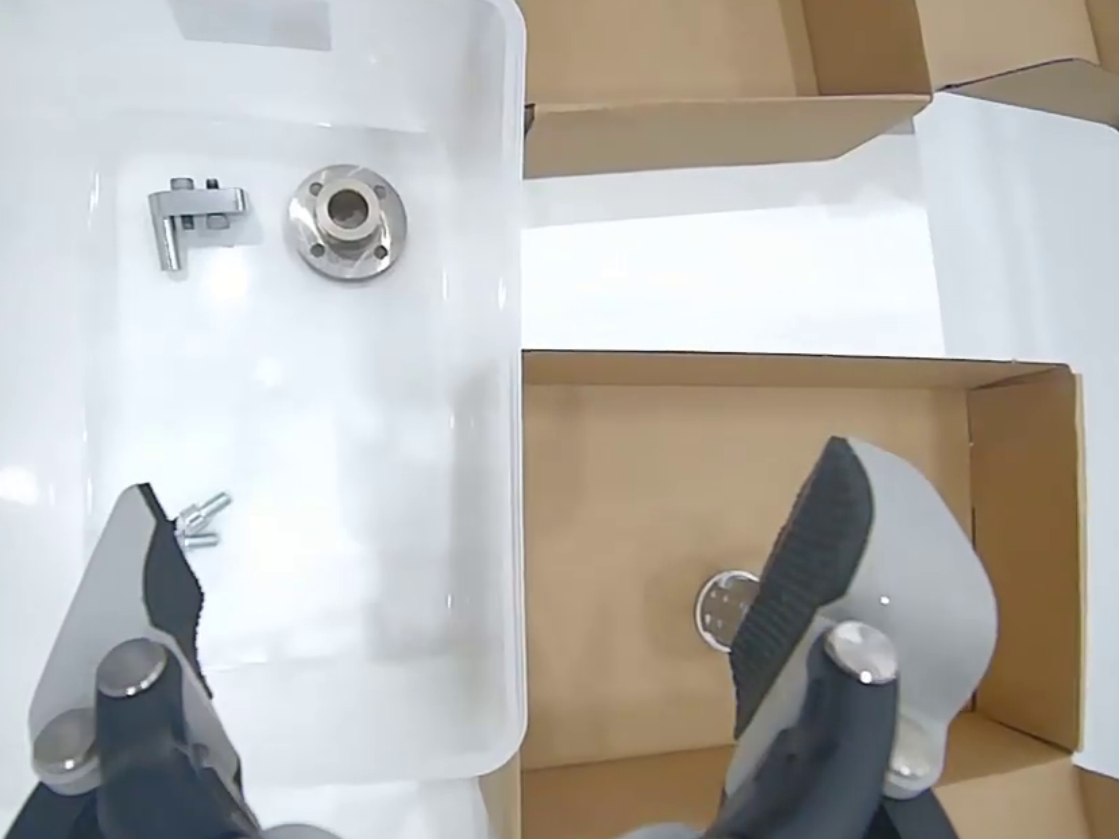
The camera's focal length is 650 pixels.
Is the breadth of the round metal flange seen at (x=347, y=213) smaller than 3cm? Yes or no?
No.

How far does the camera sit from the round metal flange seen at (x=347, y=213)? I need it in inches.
About 12.4in.

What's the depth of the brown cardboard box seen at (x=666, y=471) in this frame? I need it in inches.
About 14.0in.

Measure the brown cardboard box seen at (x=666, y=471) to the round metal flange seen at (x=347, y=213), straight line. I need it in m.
About 0.212m.

